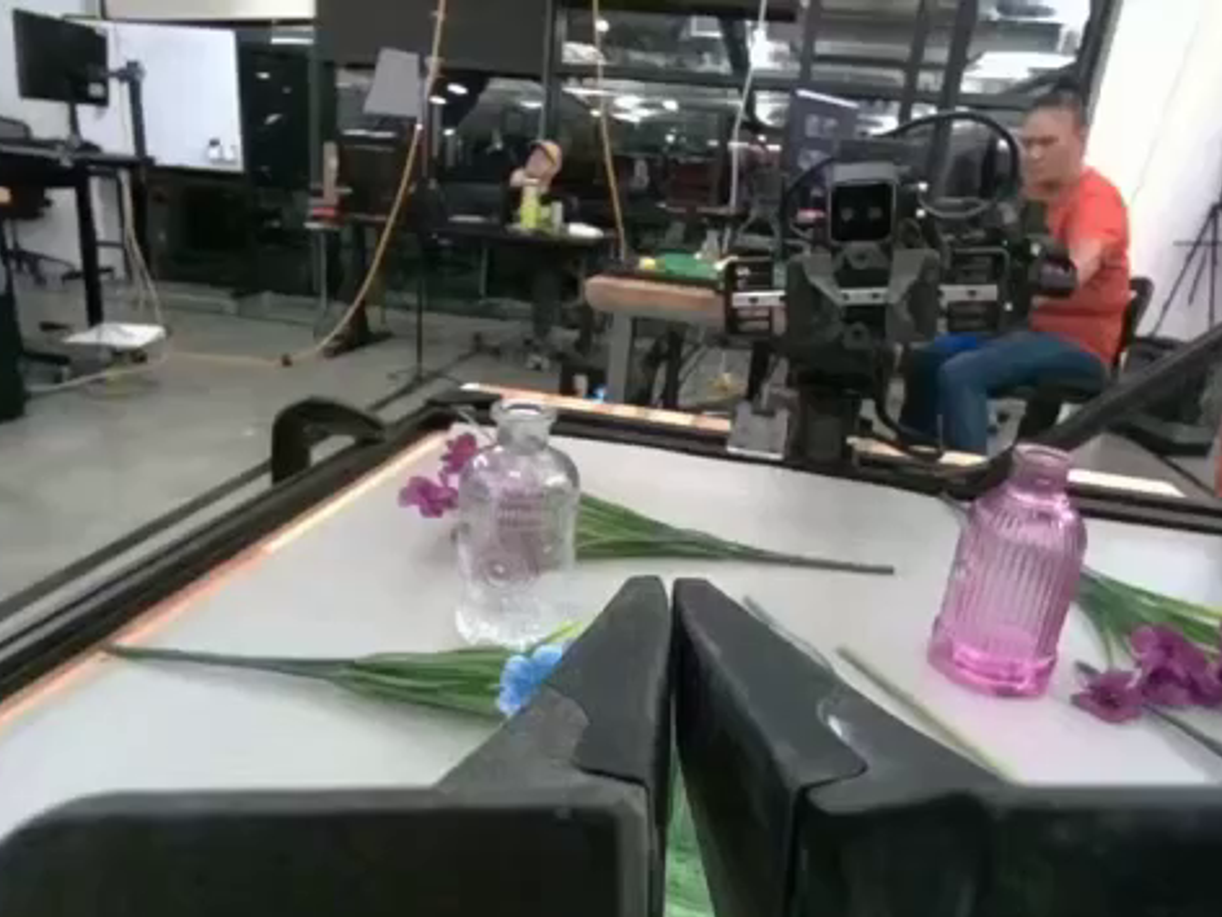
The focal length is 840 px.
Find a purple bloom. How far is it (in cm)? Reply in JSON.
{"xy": [1109, 698], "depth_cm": 44.6}
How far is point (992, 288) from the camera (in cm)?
54.7
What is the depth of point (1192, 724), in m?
0.44
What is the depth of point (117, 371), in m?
4.23
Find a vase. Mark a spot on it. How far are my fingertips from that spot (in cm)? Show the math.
Where the fingertips would meet: pixel (668, 621), depth ≈ 11.0 cm
Vase: pixel (1016, 568), depth ≈ 43.4 cm
Forward = object depth − fingertip depth = 43.4 − 11.0 = 32.4 cm
Right of the fingertips ≈ 21.1 cm
Down from the fingertips ≈ 3.0 cm
Distance = √(forward² + right² + down²) = √(32.4² + 21.1² + 3.0²) = 38.8 cm
